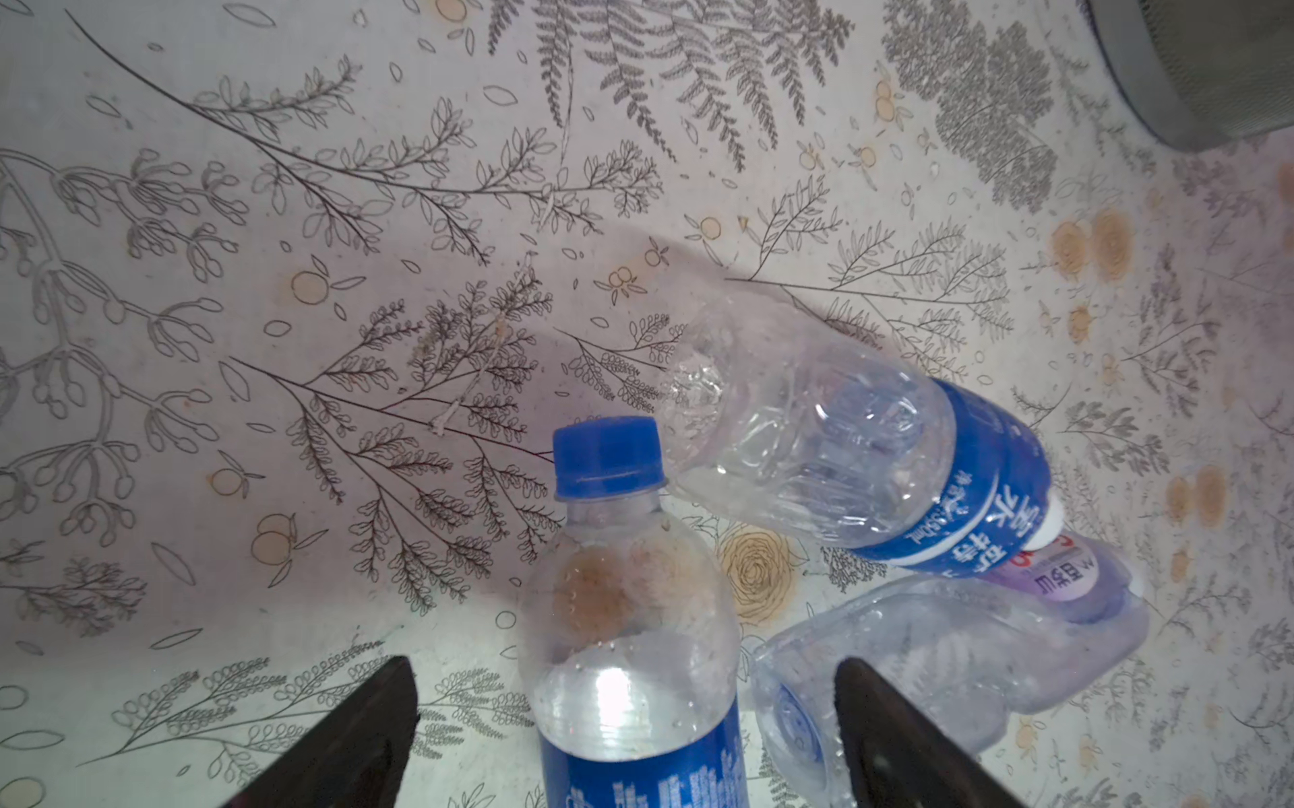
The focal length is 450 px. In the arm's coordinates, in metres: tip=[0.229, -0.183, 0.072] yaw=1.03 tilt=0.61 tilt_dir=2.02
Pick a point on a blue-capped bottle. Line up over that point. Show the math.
Blue-capped bottle: at (631, 631)
Spot straight below the gripper: (618, 656)
Gap right in the picture: about 0.003 m
Gap up in the picture: about 0.005 m
Picture right, in the arm's axes = (cos(yaw), sin(yaw)) = (cos(1.03), sin(1.03)) = (0.515, 0.857)
Picture up, in the arm's axes = (-sin(yaw), cos(yaw)) = (-0.857, 0.515)
Move = gap right * picture right + gap up * picture up = 0.003 * (0.515, 0.857) + 0.005 * (-0.857, 0.515) = (-0.003, 0.005) m
Target = tip + move = (0.229, -0.183) + (-0.003, 0.005) = (0.226, -0.178) m
Distance to move = sqrt((-0.003)^2 + 0.005^2) = 0.006 m
Lined up to begin with (within 0.02 m)? 0.006 < 0.02, so yes
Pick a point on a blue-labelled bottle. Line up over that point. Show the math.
Blue-labelled bottle: at (875, 455)
Spot straight below the gripper: (618, 656)
Gap right in the picture: about 0.080 m
Gap up in the picture: about 0.042 m
Picture right, in the arm's axes = (cos(yaw), sin(yaw)) = (cos(1.03), sin(1.03)) = (0.515, 0.857)
Picture up, in the arm's axes = (-sin(yaw), cos(yaw)) = (-0.857, 0.515)
Move = gap right * picture right + gap up * picture up = 0.080 * (0.515, 0.857) + 0.042 * (-0.857, 0.515) = (0.005, 0.090) m
Target = tip + move = (0.229, -0.183) + (0.005, 0.090) = (0.234, -0.093) m
Distance to move = sqrt(0.005^2 + 0.090^2) = 0.090 m
Lined up to begin with (within 0.02 m)? 0.090 >= 0.02, so no
